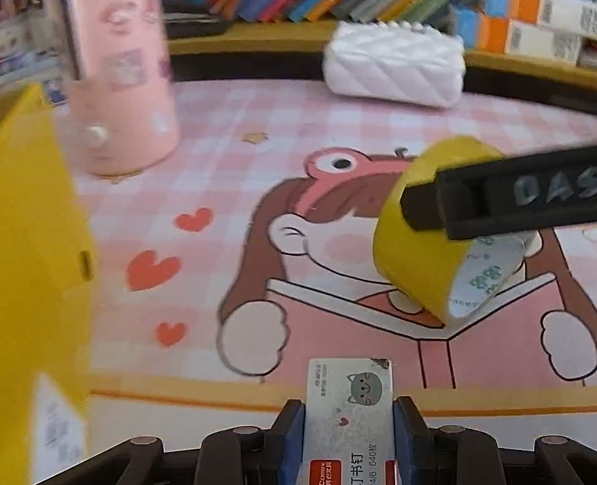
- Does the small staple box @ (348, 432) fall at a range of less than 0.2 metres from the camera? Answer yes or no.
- Yes.
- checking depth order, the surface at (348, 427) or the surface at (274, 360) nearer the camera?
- The surface at (348, 427).
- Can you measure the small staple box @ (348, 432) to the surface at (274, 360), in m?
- 0.093 metres.
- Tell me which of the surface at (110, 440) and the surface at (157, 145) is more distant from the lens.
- The surface at (157, 145).
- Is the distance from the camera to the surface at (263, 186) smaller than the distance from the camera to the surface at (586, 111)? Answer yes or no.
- Yes.
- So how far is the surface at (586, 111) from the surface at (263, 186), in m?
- 0.375 metres.
